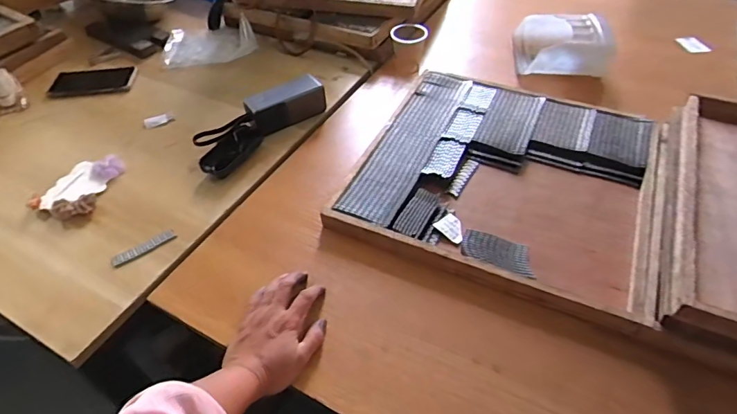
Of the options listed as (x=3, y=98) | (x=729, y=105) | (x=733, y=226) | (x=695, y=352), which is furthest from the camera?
(x=3, y=98)

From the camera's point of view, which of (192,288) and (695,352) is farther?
(192,288)

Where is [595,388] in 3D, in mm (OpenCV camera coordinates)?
(233, 186, 487)

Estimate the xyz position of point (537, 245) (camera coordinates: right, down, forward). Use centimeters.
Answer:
(21.7, 4.9, 60.9)

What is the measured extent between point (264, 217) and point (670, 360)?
525mm

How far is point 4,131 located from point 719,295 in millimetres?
1070

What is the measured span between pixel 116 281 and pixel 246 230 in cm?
17.3

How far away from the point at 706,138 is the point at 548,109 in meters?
0.22

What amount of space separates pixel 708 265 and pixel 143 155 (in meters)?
0.79

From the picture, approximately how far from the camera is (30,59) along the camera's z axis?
932mm

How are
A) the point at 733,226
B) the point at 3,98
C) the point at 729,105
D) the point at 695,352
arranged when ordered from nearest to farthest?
the point at 695,352, the point at 733,226, the point at 729,105, the point at 3,98

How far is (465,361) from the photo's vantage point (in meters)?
0.51

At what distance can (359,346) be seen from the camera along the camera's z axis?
0.54 meters

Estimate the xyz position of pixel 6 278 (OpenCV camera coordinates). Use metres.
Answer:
(-0.461, 0.091, 0.605)

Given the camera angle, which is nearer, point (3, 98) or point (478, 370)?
point (478, 370)

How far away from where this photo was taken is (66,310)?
0.57 m

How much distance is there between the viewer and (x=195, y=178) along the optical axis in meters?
0.73

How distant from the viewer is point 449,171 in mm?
691

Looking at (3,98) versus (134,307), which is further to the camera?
(3,98)

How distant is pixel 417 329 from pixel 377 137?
0.33 metres

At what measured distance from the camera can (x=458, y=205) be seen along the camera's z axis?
0.67 m

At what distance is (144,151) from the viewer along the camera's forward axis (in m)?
0.78

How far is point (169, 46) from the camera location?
1.01 metres
